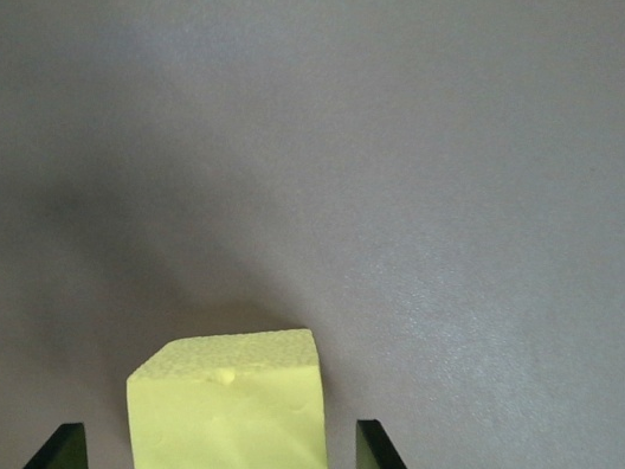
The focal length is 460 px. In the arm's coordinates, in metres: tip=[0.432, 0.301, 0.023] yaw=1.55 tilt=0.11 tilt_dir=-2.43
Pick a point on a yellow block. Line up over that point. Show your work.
Yellow block: at (227, 408)
Spot straight below the gripper: (222, 429)
Error right in the image ~ 0.006 m
Error up in the image ~ 0.019 m
Image right, in the arm's axes = (cos(yaw), sin(yaw)) = (cos(1.55), sin(1.55)) = (0.021, 1.000)
Image up, in the arm's axes = (-sin(yaw), cos(yaw)) = (-1.000, 0.021)
Move = error right * image right + error up * image up = 0.006 * (0.021, 1.000) + 0.019 * (-1.000, 0.021) = (-0.019, 0.006) m
Goal = tip + move = (0.432, 0.301) + (-0.019, 0.006) = (0.413, 0.307) m
Length of the move = sqrt((-0.019)**2 + 0.006**2) = 0.01992 m
Already lined up (within 0.02 m)? 0.01992 < 0.02, so yes
